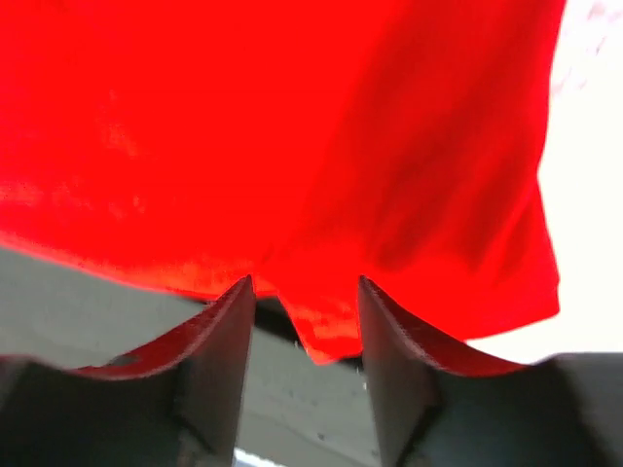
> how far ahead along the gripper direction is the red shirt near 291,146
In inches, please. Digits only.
1.2
